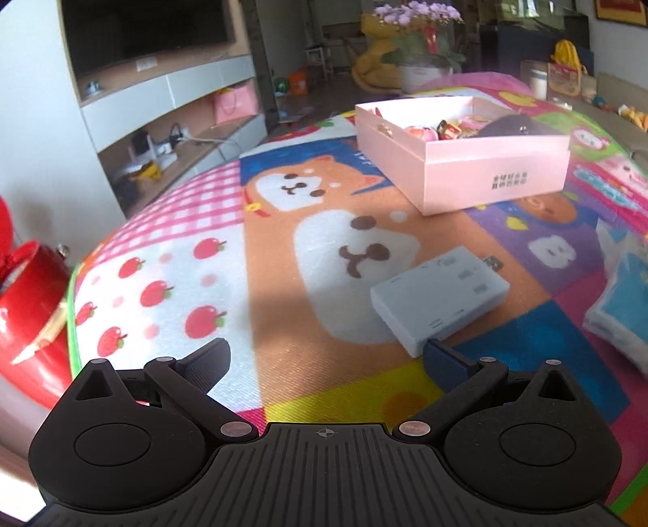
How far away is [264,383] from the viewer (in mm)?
162

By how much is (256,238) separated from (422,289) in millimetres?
163

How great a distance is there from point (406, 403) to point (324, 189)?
24.7 cm

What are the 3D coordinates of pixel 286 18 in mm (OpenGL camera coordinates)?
(-609, 3821, -3437)

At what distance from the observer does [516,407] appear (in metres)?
0.061

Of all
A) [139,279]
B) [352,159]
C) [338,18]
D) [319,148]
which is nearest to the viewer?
[139,279]

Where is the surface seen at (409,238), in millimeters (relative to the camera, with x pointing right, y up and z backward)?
(68, 25, -243)

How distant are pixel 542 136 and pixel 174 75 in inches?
63.00

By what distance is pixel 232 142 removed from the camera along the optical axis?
5.778ft

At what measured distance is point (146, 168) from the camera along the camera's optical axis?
3.921ft

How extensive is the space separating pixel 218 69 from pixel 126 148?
801mm

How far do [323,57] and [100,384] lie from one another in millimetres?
6097

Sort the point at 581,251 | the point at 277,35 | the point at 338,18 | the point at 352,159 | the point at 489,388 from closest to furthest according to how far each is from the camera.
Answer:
the point at 489,388
the point at 581,251
the point at 352,159
the point at 277,35
the point at 338,18

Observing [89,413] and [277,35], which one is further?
[277,35]

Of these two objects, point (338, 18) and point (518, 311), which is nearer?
point (518, 311)

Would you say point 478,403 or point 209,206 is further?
point 209,206

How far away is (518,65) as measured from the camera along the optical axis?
159.3 cm

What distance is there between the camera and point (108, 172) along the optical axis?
3.583 feet

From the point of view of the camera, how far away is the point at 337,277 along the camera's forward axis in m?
0.220

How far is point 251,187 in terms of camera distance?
1.166ft

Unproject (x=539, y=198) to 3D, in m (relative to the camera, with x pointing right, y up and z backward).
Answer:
(0.230, 0.076, -0.264)

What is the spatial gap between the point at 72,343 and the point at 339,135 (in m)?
0.457

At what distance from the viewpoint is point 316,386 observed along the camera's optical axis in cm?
15.6
